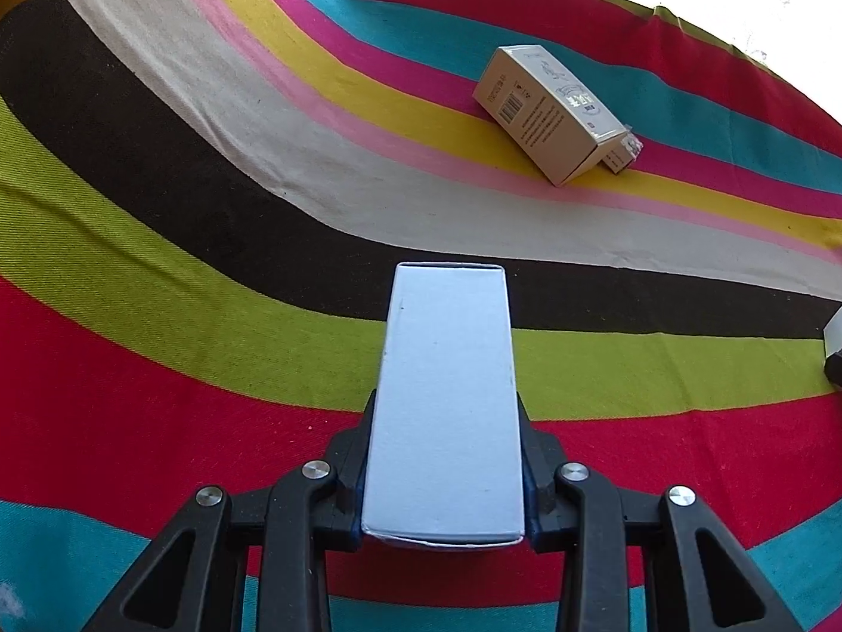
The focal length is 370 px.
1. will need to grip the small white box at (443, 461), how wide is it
3.5 centimetres
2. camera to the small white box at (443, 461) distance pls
7.7 centimetres
